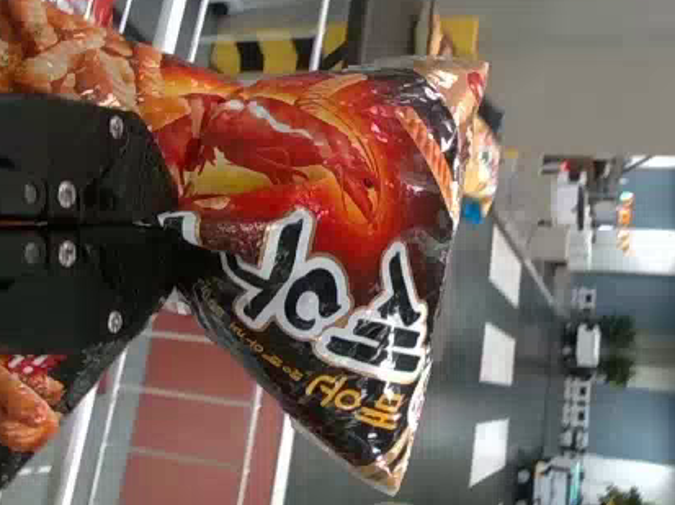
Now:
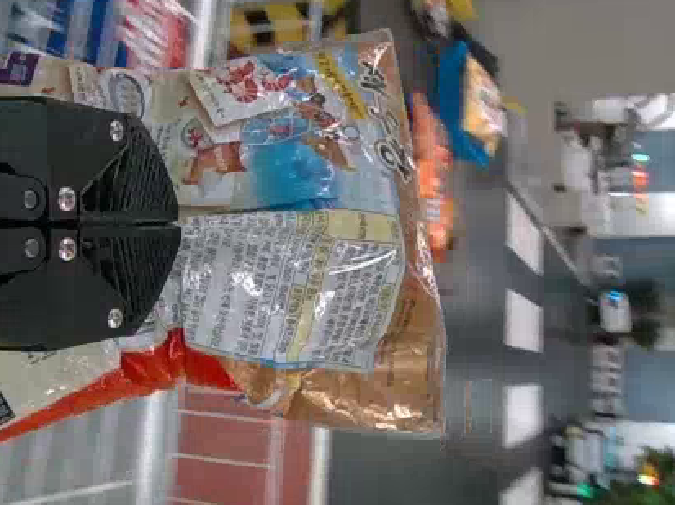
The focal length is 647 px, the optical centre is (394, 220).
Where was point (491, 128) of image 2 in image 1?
[488, 190]
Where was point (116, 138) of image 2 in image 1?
on the gripper
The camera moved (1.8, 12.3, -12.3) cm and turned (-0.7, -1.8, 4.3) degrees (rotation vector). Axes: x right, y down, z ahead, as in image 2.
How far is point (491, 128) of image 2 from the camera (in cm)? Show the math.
Same point in image 1: (488, 190)
Lens distortion: small
Without the rotation = (488, 190) rotated by (0.7, 1.8, -4.3) degrees = (506, 174)
Disparity in y = 174 − 128 = 46 px
Pixels from centre = 174 − 220 = -46 px
Depth = (focal length × move down − pixels from centre × move ahead) ÷ disparity = (647 × 12.3 − (-46) × (-12.3)) ÷ 46 = (7958.1 − 565.8) ÷ 46 = 7392.3 ÷ 46 = 160.7 cm
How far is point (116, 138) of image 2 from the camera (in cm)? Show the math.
Same point in image 1: it moves with the camera, so can't triangulate
Depth by eye ≈ 13.8 cm
